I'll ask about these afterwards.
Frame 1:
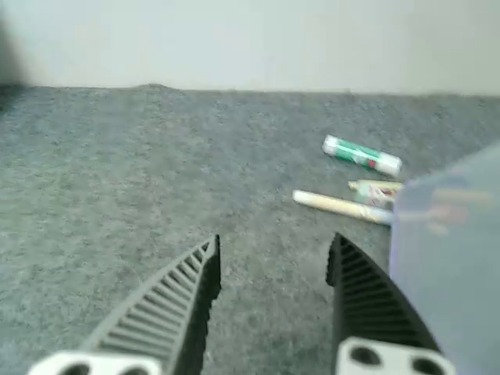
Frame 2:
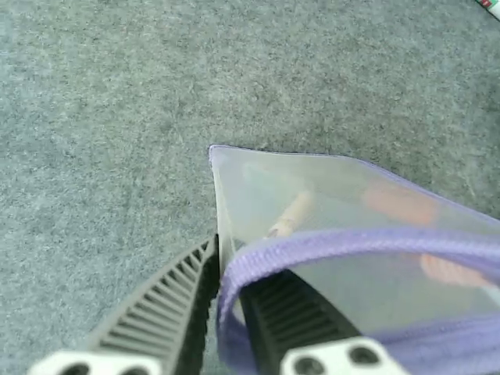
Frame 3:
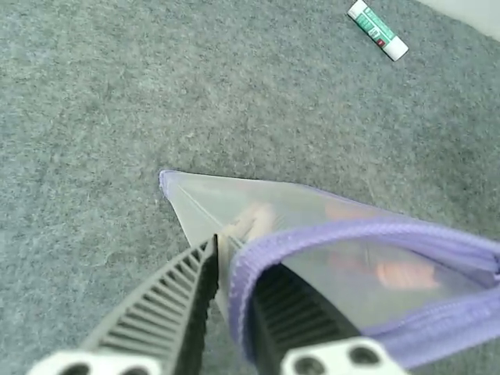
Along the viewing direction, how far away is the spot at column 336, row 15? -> Close to 33.9 cm.
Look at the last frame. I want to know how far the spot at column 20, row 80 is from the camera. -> Depth: 24.1 cm.
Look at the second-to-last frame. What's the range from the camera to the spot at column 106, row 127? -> Maybe 25.2 cm.
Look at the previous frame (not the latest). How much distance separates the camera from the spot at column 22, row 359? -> Approximately 23.2 cm.
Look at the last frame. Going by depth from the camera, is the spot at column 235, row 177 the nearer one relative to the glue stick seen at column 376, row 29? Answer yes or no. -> yes
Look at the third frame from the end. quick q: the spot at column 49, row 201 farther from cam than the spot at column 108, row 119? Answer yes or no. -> no
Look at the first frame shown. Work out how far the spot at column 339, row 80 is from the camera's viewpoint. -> Estimated at 43.2 cm.
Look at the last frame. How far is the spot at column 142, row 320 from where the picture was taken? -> Somewhere near 9.2 cm.
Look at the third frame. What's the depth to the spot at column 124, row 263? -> Close to 23.6 cm.
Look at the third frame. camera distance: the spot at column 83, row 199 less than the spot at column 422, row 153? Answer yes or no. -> yes
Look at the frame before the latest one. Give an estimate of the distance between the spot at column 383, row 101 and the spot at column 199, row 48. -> Estimated: 14.7 cm.
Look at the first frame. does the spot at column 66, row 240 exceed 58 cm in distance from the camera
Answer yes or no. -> no
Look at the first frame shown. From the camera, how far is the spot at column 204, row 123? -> It's 34.1 cm away.
